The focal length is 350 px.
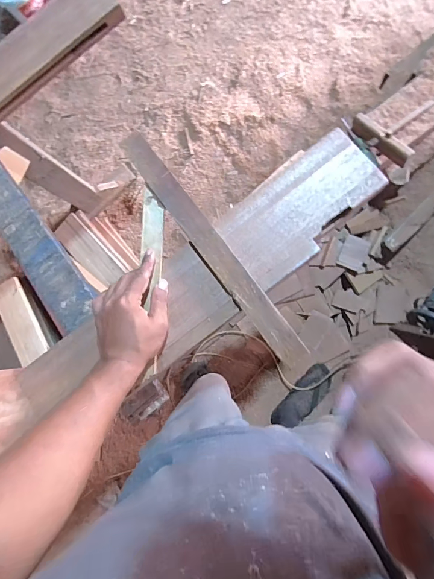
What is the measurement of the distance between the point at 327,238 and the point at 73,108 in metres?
1.197

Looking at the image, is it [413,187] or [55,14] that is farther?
[413,187]

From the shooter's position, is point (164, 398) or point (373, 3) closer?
point (164, 398)

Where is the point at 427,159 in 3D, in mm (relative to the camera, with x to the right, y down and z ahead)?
(624, -385, 1034)

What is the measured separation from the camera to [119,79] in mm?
1445

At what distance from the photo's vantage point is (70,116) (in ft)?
4.883

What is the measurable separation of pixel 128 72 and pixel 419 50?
3.507 ft

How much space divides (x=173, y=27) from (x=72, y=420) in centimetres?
160.3

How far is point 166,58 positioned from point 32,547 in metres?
1.622

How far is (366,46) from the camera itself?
4.317 ft

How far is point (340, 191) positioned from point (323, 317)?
78.8cm

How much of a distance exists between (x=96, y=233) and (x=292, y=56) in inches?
40.18

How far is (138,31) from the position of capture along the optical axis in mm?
1438

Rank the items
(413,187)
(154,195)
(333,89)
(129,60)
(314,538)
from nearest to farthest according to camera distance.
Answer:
1. (314,538)
2. (154,195)
3. (413,187)
4. (333,89)
5. (129,60)

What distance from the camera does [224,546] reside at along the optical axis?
0.219 metres

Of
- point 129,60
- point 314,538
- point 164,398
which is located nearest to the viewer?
point 314,538

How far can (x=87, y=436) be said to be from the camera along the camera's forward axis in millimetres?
384

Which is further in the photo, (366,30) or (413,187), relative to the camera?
(366,30)

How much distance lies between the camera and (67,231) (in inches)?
50.29

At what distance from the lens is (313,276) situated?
47.06 inches

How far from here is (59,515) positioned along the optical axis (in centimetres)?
33.3

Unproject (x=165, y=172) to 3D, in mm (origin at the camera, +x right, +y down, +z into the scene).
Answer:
(-76, -174, 517)

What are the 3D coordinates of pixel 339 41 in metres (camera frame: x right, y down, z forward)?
(0.468, -0.951, 1.338)
